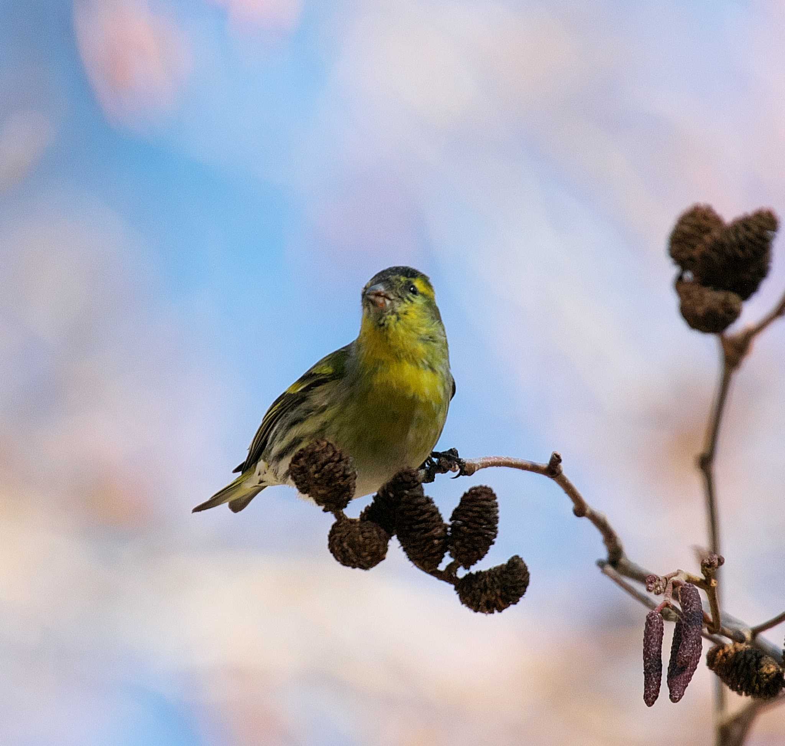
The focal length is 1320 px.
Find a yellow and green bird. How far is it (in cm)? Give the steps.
Pixel: (361, 394)
Edges: (194, 511), (439, 318)
Size in pixels = sqrt((439 - 194)^2 + (511 - 318)^2) = 312 px
Real size ≈ 10.5 cm
Distance = focal length * real size / size in pixels = 1320 * 10.5 / 312 = 44.4 cm
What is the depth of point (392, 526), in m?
0.333
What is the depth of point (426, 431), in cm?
43.2
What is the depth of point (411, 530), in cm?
32.6
